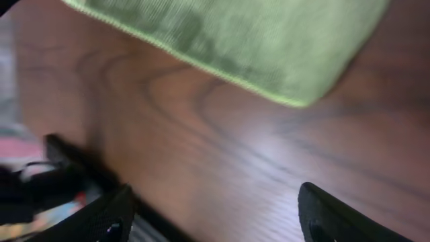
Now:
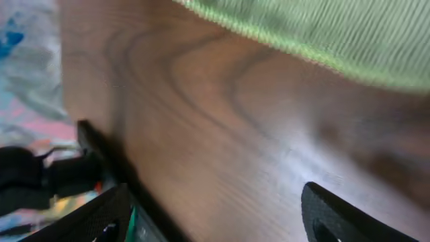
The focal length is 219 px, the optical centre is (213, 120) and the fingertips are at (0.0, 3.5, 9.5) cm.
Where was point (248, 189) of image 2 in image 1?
[221, 179]
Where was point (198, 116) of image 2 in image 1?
[175, 126]
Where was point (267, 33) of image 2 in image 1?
[220, 70]
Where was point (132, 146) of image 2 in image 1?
[113, 156]
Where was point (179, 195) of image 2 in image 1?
[163, 191]
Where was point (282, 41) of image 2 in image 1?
[230, 76]
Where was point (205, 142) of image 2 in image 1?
[185, 146]
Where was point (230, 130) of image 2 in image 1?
[203, 136]
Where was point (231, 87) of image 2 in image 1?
[200, 103]
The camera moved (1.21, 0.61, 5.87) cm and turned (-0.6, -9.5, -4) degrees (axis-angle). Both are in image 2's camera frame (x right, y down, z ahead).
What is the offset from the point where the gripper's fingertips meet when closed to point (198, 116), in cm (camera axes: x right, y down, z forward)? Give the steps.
Same point in image 1: (175, 126)
Lens distortion: small, but the parallax is too slight for a reliable depth
Depth ≈ 19.5 cm
Right of the camera = (x - centre x) · depth / focal length = (198 - 213) · 19.5 / 219 = -1.3 cm
Down from the camera = (y - centre y) · depth / focal length = (116 - 120) · 19.5 / 219 = -0.4 cm
From the fingertips = (right, down, depth) - fingertips = (-1.3, -0.4, 19.5) - (0.0, 3.5, 9.5) = (-1.3, -3.9, 10.0) cm
Between the fingers? no
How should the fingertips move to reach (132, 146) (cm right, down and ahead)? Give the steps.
Same point in image 1: (113, 156)
Lens distortion: small
With the camera's turn undone = (113, 156) rotated by (0.6, 9.5, 4) degrees = (152, 146)
Shift in x = 152 - 132 = 20 px
Pixels from centre = 152 - 213 = -61 px
Depth = (focal length · move right - pixels from centre · move ahead) / shift = (219 · 1.21 - (-61) · 5.87) / 20 = (264.99 - (-358.07)) / 20 = 623.06 / 20 = 31.2 cm
Right of the camera = (x - centre x) · depth / focal length = (132 - 213) · 31.2 / 219 = -11.5 cm
Down from the camera = (y - centre y) · depth / focal length = (146 - 120) · 31.2 / 219 = 3.7 cm
From the fingertips = (right, down, depth) - fingertips = (-11.5, 3.7, 31.2) - (0.0, 3.5, 9.5) = (-11.5, 0.2, 21.7) cm
Between the fingers? no
